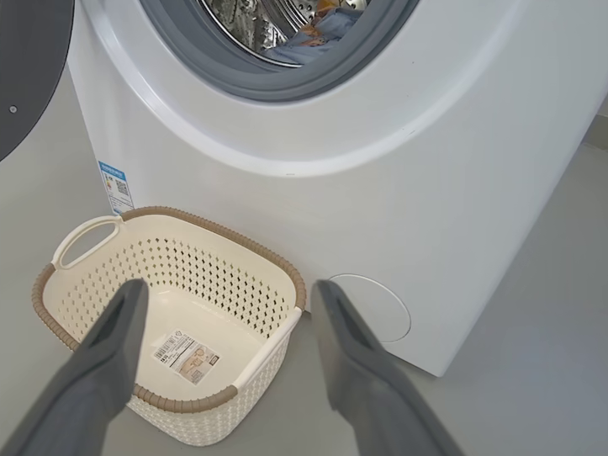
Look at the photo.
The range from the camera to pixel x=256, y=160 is 45.8 cm.
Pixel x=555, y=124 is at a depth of 30.0 cm.
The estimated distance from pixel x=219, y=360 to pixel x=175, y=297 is 12.3 cm.
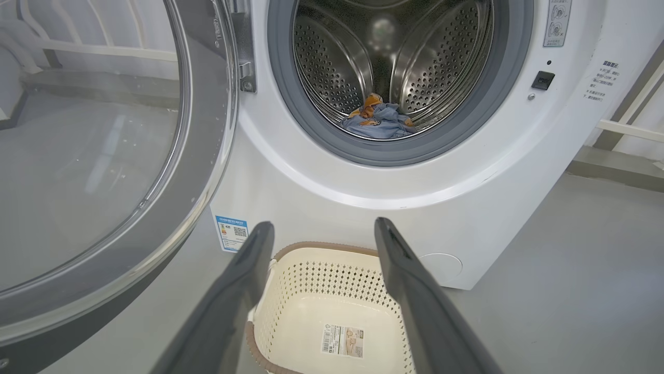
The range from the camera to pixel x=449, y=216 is 42.5 cm.
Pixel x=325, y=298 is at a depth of 51.4 cm.
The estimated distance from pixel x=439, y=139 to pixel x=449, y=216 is 14.0 cm.
